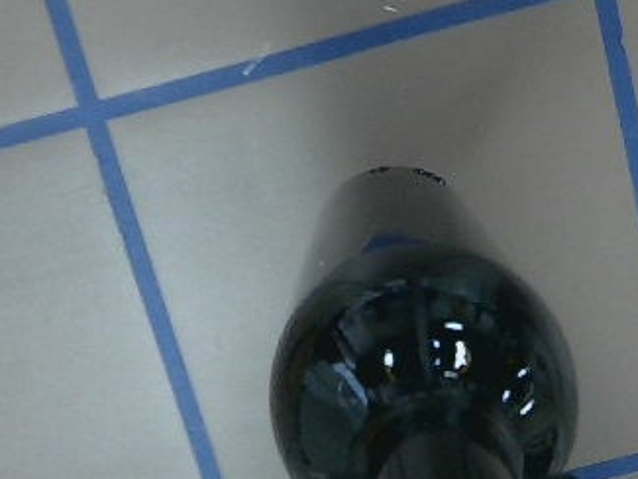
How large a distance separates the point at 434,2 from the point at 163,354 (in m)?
0.213

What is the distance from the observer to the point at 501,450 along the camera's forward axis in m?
0.169

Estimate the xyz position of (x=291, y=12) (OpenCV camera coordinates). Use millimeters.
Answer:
(-12, -103, 411)

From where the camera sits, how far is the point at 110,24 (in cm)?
41.6

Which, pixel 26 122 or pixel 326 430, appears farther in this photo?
pixel 26 122

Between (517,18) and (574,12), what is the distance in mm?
26

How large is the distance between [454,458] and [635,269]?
0.307 m

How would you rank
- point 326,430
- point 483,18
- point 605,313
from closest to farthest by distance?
point 326,430
point 483,18
point 605,313

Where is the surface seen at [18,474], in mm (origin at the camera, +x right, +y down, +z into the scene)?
(-149, 117, 472)

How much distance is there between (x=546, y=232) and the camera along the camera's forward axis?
16.98 inches

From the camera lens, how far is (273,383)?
20.5 cm

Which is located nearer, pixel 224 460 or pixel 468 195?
pixel 468 195

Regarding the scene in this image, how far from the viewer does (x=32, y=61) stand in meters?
0.421

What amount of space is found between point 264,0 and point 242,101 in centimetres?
4.7

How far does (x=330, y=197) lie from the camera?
430 millimetres

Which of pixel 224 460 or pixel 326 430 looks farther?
pixel 224 460

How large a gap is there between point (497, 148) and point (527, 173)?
0.019 meters

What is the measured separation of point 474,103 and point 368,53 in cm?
5.4

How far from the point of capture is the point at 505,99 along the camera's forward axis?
0.417m

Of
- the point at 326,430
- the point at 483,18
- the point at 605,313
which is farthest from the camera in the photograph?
the point at 605,313

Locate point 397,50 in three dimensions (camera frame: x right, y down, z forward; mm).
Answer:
(36, -87, 414)

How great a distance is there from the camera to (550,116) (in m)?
0.418

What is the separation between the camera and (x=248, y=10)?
0.412 m
